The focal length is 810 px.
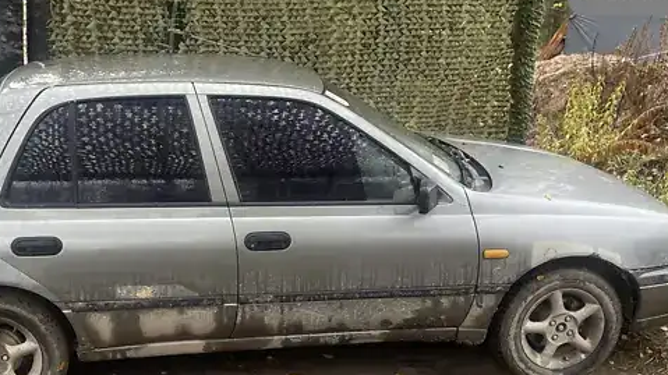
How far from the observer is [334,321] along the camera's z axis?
3.90 m

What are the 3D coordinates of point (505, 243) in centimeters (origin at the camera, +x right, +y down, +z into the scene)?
(81, 27, 391)

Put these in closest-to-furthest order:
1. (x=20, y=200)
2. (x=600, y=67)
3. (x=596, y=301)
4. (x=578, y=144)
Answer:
1. (x=20, y=200)
2. (x=596, y=301)
3. (x=578, y=144)
4. (x=600, y=67)

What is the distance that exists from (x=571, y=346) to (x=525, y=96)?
3677 millimetres

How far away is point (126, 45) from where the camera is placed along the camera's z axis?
627 cm

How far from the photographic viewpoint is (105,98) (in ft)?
12.0

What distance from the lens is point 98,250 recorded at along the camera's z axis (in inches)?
138

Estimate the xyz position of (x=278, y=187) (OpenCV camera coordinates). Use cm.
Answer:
(-26, 0, 375)

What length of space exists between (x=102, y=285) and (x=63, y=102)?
845mm

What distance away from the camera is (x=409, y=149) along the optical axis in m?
3.93

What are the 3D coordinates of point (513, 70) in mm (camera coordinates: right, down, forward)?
(1600, -1041, 7469)

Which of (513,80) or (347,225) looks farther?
(513,80)

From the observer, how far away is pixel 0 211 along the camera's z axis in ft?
11.3

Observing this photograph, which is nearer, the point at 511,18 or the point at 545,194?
the point at 545,194

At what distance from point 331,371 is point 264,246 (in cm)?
96

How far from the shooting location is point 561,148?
7530 millimetres

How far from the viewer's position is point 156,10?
627cm

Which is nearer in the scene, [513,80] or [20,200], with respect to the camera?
[20,200]

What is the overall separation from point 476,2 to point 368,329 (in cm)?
407

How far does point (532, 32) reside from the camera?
7.39m

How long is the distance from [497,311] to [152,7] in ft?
12.1

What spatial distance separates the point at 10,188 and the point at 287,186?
124 centimetres

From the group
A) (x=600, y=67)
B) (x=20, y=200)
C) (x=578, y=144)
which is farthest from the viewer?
(x=600, y=67)
